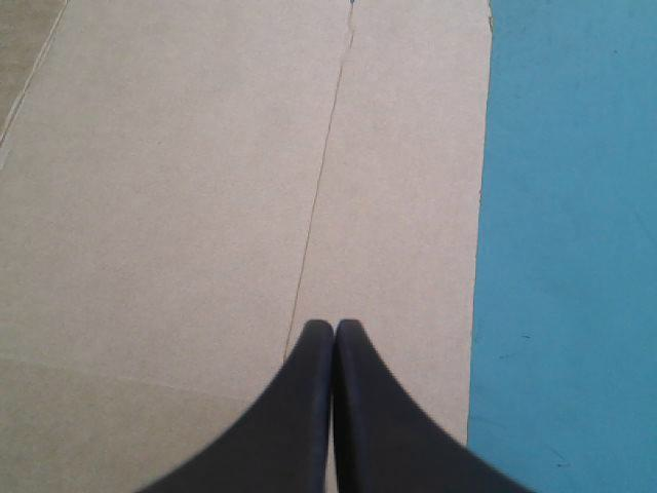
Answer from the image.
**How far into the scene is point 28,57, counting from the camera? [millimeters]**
325 mm

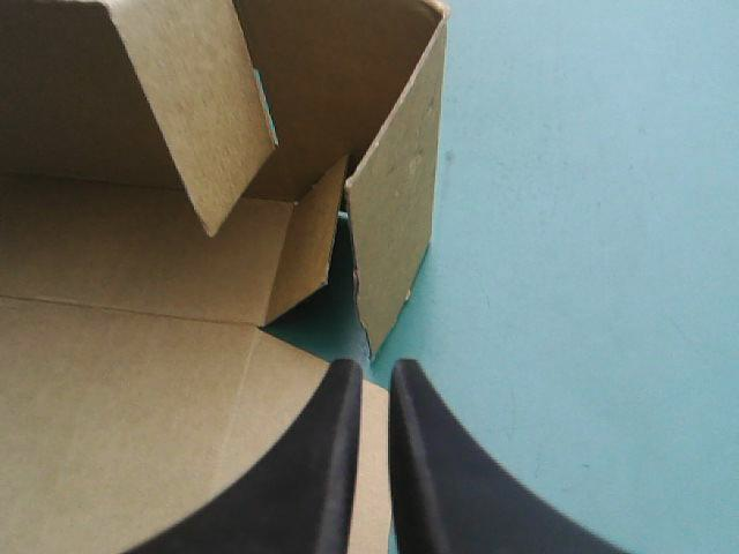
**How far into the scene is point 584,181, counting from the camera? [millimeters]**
418 mm

